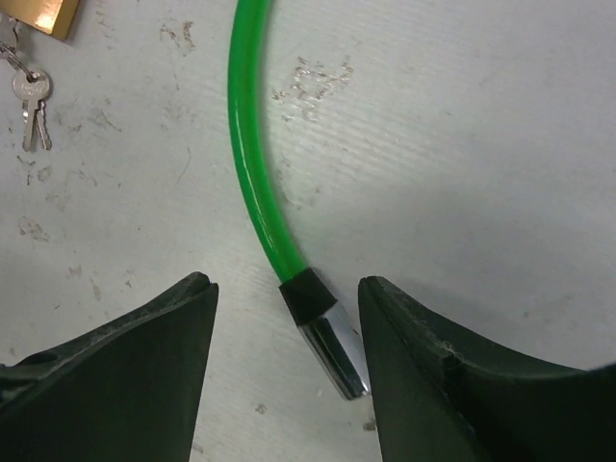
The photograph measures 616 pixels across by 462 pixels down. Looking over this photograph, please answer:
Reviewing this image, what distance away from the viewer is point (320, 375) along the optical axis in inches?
7.91

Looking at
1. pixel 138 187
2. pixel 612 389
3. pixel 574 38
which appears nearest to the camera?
pixel 612 389

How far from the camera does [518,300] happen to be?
0.180 metres

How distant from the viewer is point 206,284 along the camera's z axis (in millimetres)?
137

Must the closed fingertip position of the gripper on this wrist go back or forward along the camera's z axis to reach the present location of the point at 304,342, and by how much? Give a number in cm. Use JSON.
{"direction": "forward", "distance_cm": 5.2}

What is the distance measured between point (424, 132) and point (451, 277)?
64 millimetres

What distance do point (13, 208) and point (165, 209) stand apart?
95mm

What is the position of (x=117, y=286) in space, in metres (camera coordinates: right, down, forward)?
(-0.101, 0.029, 0.218)

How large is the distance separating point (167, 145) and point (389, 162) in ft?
0.354

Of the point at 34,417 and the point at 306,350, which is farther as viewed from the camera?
the point at 306,350

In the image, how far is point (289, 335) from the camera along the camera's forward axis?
0.202 meters

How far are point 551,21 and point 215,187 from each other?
0.159m

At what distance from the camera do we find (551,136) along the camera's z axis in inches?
6.78

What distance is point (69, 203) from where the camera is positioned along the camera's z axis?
21.9 centimetres

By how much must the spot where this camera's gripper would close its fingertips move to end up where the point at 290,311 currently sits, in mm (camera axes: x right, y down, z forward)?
(0, 21, 52)

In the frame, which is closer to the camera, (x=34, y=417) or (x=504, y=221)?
(x=34, y=417)

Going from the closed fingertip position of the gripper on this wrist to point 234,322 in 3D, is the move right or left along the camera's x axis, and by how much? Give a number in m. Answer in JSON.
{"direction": "left", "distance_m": 0.028}

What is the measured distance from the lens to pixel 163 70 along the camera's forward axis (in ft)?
0.664

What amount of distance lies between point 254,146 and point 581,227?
0.465 ft

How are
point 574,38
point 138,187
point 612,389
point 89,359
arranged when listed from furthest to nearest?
point 138,187
point 574,38
point 89,359
point 612,389

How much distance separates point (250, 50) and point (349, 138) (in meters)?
0.060

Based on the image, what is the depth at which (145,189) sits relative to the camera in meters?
0.210

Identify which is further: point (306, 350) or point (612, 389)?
point (306, 350)

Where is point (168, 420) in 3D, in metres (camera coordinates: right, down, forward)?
(-0.033, 0.044, 0.097)

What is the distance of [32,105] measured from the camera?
8.47 inches

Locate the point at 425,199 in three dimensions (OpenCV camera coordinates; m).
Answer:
(0.051, -0.014, 0.184)

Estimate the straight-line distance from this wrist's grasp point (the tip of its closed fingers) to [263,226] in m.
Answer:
0.045
